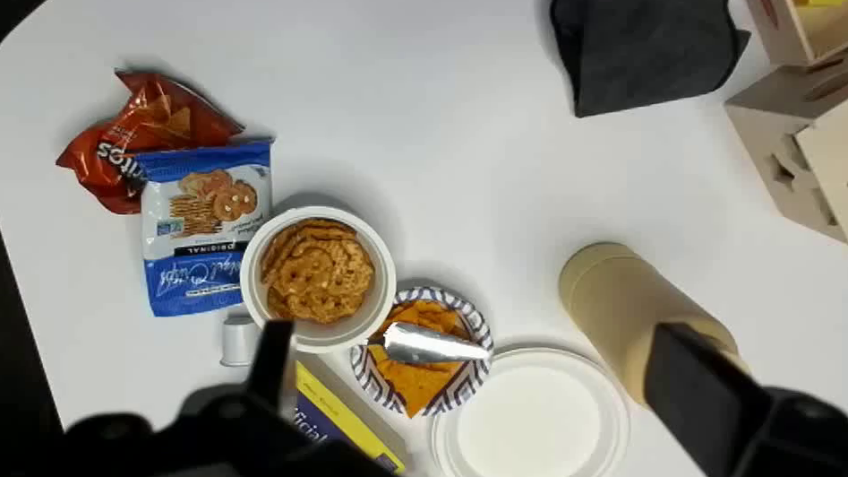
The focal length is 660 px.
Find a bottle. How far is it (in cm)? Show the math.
Location: (613, 302)
Edge pixels: (600, 356), (684, 292)
Apparent size = √((684 − 600)² + (356 − 292)²) = 106 px
True size ≈ 8.7 cm
Depth = focal length × true size / apparent size = 660 × 8.7 / 106 = 54.2 cm
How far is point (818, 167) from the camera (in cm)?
52.8
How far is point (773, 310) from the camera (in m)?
0.705
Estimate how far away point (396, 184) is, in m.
0.674
